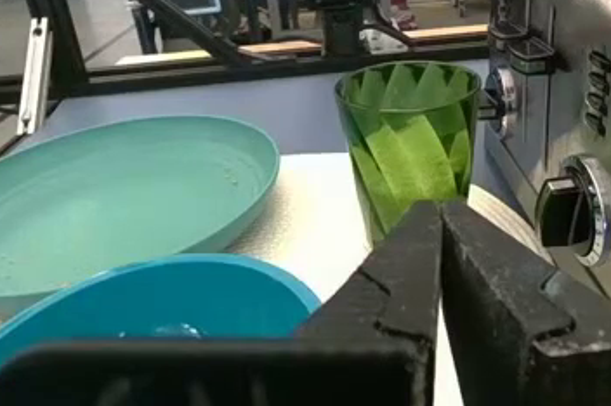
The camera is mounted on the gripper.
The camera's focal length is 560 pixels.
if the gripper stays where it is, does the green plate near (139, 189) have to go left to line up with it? No
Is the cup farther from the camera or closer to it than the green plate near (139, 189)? Closer
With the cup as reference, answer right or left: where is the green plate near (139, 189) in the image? Left
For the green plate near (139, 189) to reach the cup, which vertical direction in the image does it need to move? Up
